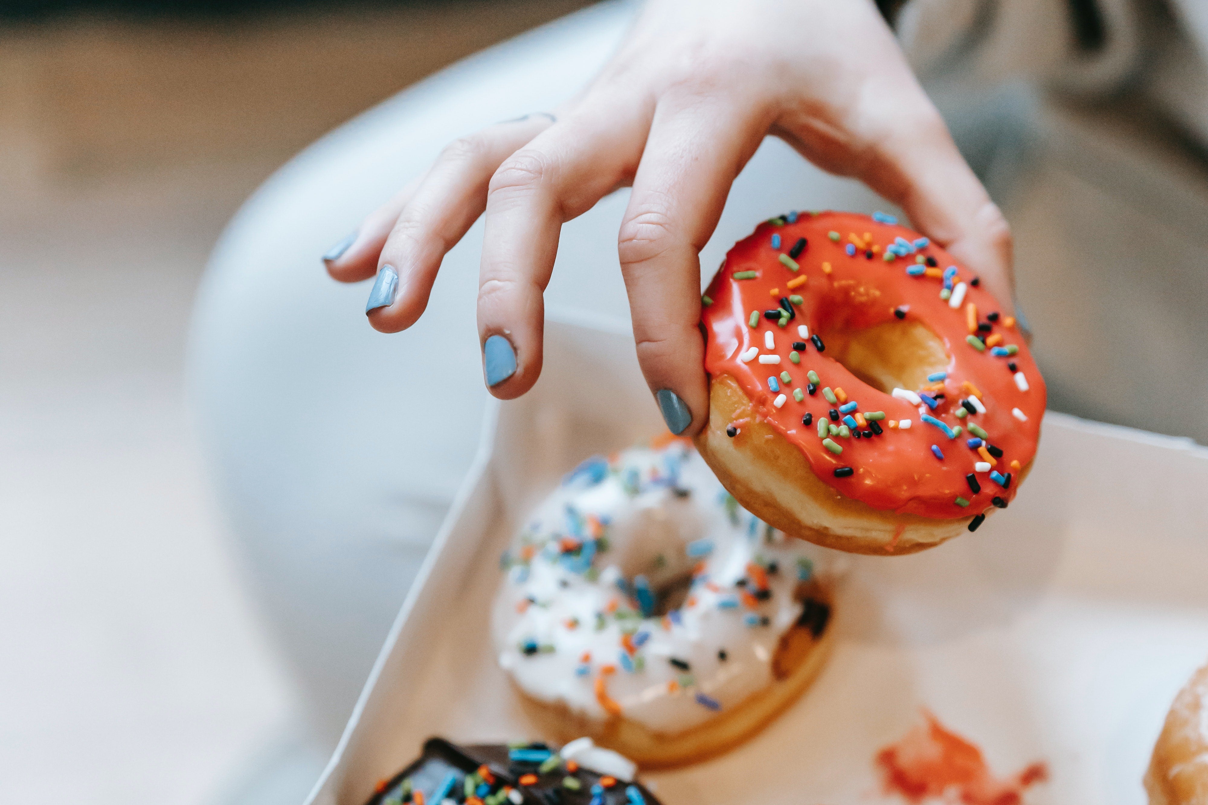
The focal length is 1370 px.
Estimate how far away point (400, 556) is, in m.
0.410
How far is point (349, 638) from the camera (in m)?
0.403
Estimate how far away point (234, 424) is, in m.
0.421
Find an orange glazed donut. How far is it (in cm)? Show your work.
Position in the image: (863, 386)
Edge pixels: (730, 253), (993, 509)
Apparent size = sqrt((993 - 730)^2 + (509 - 253)^2) = 367 px
True size ≈ 8.2 cm
Depth = focal length * true size / apparent size = 1370 * 8.2 / 367 = 30.6 cm
